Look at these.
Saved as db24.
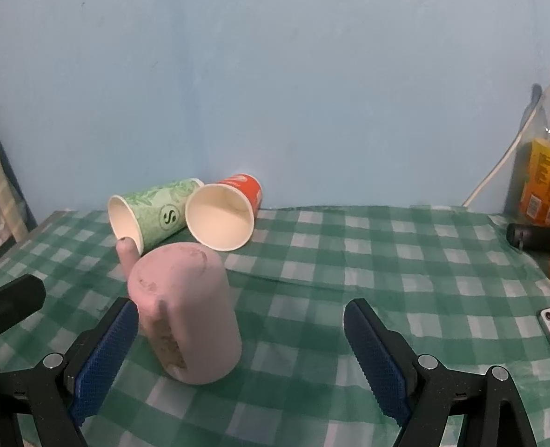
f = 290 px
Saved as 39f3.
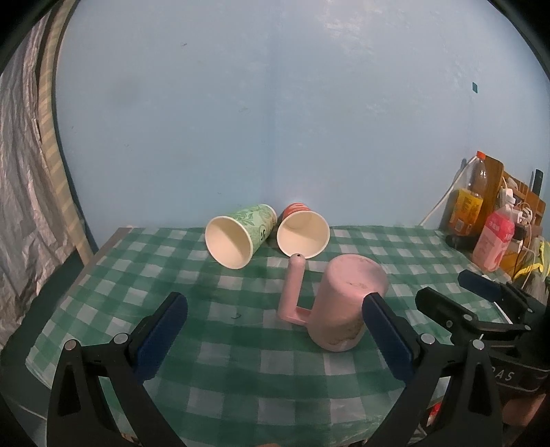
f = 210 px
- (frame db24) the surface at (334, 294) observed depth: 11.2 in
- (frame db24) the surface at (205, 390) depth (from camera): 7.6 in
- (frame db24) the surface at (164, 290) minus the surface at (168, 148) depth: -10.0 in
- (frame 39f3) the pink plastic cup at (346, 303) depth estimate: 6.8 in
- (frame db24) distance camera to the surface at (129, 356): 8.5 in
